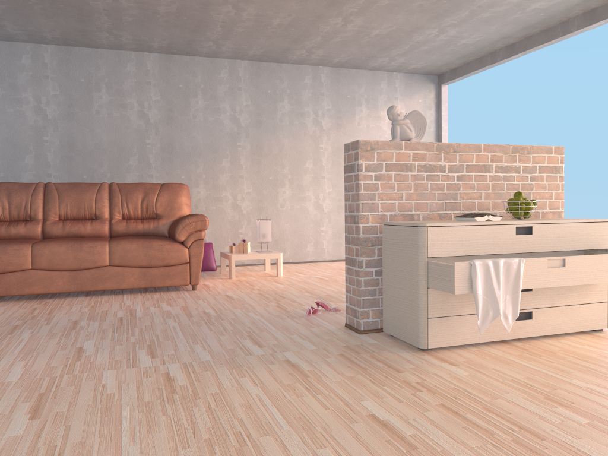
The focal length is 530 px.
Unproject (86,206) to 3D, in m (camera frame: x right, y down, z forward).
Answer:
(-1.99, -0.20, 4.82)

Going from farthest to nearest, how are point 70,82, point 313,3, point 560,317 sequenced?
1. point 70,82
2. point 313,3
3. point 560,317

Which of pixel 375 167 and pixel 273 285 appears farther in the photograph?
pixel 273 285

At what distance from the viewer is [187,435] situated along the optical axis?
1.61 metres

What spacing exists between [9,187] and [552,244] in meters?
4.41

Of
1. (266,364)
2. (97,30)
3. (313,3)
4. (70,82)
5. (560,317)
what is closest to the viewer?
(266,364)

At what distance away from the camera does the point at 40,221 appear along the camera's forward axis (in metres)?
4.66

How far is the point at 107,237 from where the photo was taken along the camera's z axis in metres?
4.74

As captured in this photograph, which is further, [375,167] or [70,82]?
[70,82]

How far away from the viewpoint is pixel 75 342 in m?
2.78

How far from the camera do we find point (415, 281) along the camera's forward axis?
2517mm

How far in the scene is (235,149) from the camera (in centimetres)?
630

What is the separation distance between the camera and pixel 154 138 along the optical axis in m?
6.00

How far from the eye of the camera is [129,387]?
206cm

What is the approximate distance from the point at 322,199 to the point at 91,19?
128 inches

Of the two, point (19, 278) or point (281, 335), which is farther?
point (19, 278)

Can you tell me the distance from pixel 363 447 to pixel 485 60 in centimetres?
575

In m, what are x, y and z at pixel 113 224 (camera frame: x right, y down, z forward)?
(-1.75, -0.04, 4.83)

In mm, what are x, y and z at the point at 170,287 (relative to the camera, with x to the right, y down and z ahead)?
(-1191, 531, 4685)

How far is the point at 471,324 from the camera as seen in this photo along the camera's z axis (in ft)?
8.42

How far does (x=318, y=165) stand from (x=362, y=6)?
2330 millimetres

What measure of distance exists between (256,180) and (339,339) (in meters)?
3.89

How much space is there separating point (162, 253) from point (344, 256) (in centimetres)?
298
